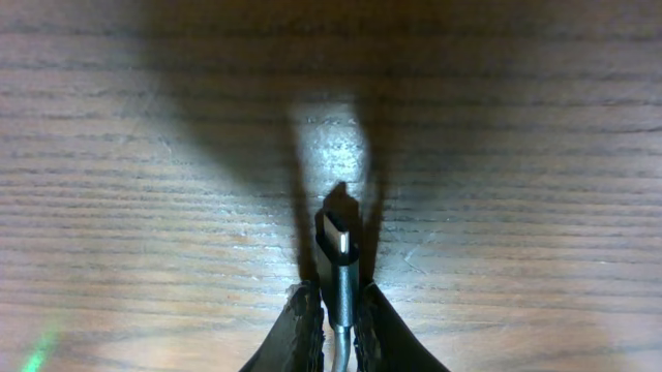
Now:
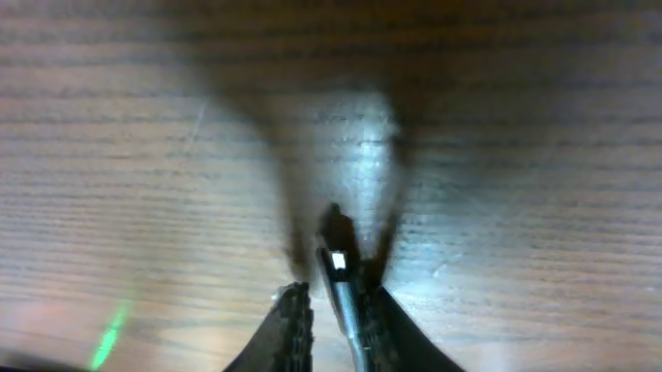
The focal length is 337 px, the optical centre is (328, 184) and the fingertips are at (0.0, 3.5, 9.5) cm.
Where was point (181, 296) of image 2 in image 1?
[126, 299]
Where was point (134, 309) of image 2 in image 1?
[67, 320]
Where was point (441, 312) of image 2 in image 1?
[410, 302]
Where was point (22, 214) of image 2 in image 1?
out of view
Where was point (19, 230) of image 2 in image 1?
out of view
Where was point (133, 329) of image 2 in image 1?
[64, 347]
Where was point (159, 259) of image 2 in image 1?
[103, 253]
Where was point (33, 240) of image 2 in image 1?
out of view
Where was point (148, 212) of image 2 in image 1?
[92, 190]
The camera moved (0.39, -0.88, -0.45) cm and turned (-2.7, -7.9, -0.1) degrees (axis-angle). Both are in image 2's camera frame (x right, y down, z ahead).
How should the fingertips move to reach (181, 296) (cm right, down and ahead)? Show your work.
Match in image 1: (126, 299)
Lens distortion: small
With the camera's turn undone = (126, 299) rotated by (2.7, 7.9, 0.1) degrees = (187, 274)
Shift in y = 274 - 296 = -22 px
Pixels from centre = 274 - 184 = 90 px
Depth = (focal length × move down - pixels from centre × move ahead) / shift = (337 × (-0.88) - 90 × (-0.45)) / (-22) = (-296.56 - (-40.5)) / (-22) = -256.06 / (-22) = 11.6 cm
Right of the camera = (x - centre x) × depth / focal length = (181 - 328) × 11.6 / 337 = -5.1 cm
Down from the camera = (y - centre y) × depth / focal length = (296 - 184) × 11.6 / 337 = 3.9 cm
Offset = (right, down, depth) - fingertips = (-5.1, 3.9, 11.6) - (0.0, 3.5, 9.5) = (-5.1, 0.4, 2.1) cm
Would the fingertips close on that exact spot? no
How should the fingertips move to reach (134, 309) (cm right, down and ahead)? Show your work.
Match in image 1: (67, 320)
Lens distortion: small
With the camera's turn undone = (67, 320) rotated by (2.7, 7.9, 0.1) degrees = (138, 291)
Shift in y = 291 - 309 = -18 px
Pixels from centre = 291 - 184 = 107 px
Depth = (focal length × move down - pixels from centre × move ahead) / shift = (337 × (-0.88) - 107 × (-0.45)) / (-18) = (-296.56 - (-48.15)) / (-18) = -248.41 / (-18) = 13.8 cm
Right of the camera = (x - centre x) × depth / focal length = (134 - 328) × 13.8 / 337 = -7.9 cm
Down from the camera = (y - centre y) × depth / focal length = (309 - 184) × 13.8 / 337 = 5.1 cm
Offset = (right, down, depth) - fingertips = (-7.9, 5.1, 13.8) - (0.0, 3.5, 9.5) = (-7.9, 1.6, 4.3) cm
Would the fingertips close on that exact spot? no
